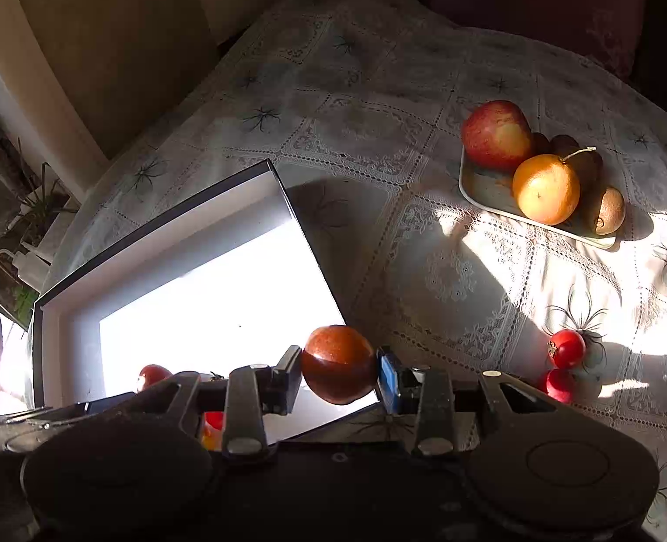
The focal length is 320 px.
(1) Distance of point column 402, row 507 from the lens (centimeters)? Digits only.
Solution: 4.2
(2) Work out how far point column 471, row 94 is from the camera's viewpoint. Give it in centimeters. Digits only.
Solution: 38.2
(3) Measured from the camera, is point column 538, row 36 farther than point column 102, row 393? Yes or no?
Solution: yes
(4) I'd like to know the distance between point column 471, row 94 and point column 402, row 507. Give it in centimeters. Digits only.
Solution: 48.2
(5) Can you measure point column 293, row 532 to point column 102, row 393 (centimeters)? Digits only.
Solution: 29.5
(6) which is deeper point column 293, row 532 or point column 358, row 215
Solution: point column 358, row 215
